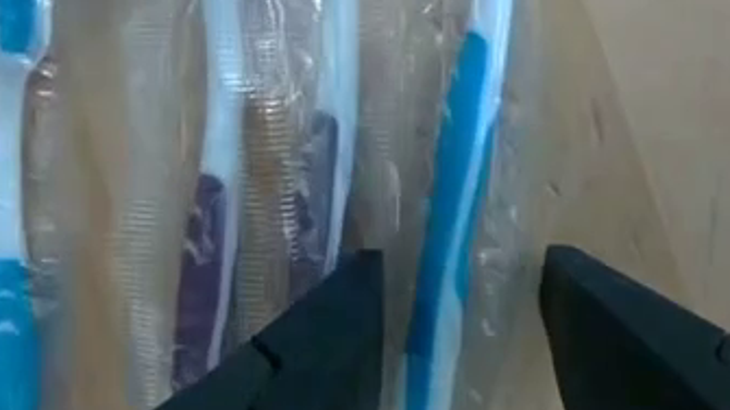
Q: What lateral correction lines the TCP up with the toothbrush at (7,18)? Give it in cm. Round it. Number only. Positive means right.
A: -8
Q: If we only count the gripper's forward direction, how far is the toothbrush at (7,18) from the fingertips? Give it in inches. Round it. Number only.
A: 1
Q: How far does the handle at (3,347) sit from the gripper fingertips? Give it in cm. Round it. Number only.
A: 9
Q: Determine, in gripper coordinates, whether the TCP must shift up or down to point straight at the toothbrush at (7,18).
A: up
